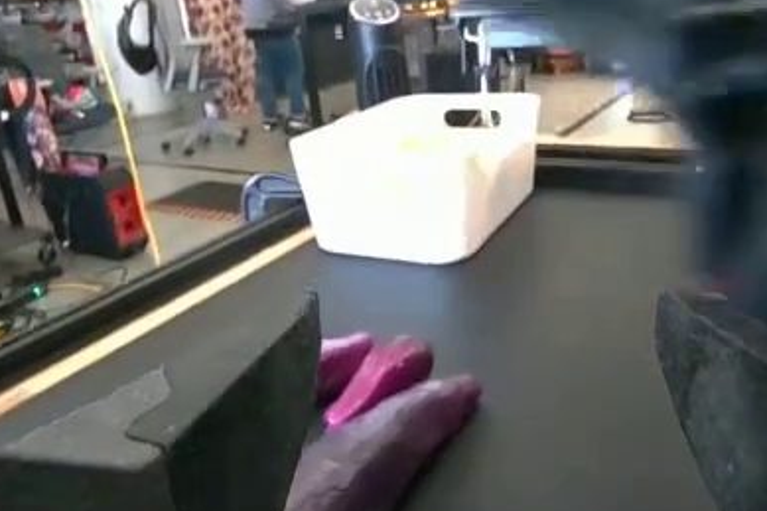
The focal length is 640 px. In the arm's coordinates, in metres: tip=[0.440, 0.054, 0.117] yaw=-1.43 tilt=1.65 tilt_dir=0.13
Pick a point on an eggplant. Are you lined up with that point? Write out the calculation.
Eggplant: pixel (363, 460)
Where the gripper would land if it went straight down: below the picture
Offset right in the picture ≈ -0.041 m
Offset up in the picture ≈ 0.102 m
Picture right, in the arm's axes = (cos(yaw), sin(yaw)) = (cos(-1.43), sin(-1.43)) = (0.140, -0.990)
Picture up, in the arm's axes = (-sin(yaw), cos(yaw)) = (0.990, 0.140)
Move = offset right · picture right + offset up · picture up = -0.041 · (0.140, -0.990) + 0.102 · (0.990, 0.140) = (0.095, 0.055) m
Target = tip + move = (0.440, 0.054) + (0.095, 0.055) = (0.535, 0.109) m
Distance to move = √(0.095² + 0.055²) = 0.110 m
Lined up (within 0.02 m)? 0.110 ≥ 0.02, so no
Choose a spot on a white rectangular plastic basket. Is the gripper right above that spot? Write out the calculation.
White rectangular plastic basket: pixel (417, 184)
Where the gripper would land if it went straight down: below the picture
Offset right in the picture ≈ -0.024 m
Offset up in the picture ≈ 0.311 m
Picture right, in the arm's axes = (cos(yaw), sin(yaw)) = (cos(-1.43), sin(-1.43)) = (0.140, -0.990)
Picture up, in the arm's axes = (-sin(yaw), cos(yaw)) = (0.990, 0.140)
Move = offset right · picture right + offset up · picture up = -0.024 · (0.140, -0.990) + 0.311 · (0.990, 0.140) = (0.305, 0.067) m
Target = tip + move = (0.440, 0.054) + (0.305, 0.067) = (0.745, 0.121) m
Distance to move = √(0.305² + 0.067²) = 0.312 m
Lined up (within 0.02 m)? 0.312 ≥ 0.02, so no
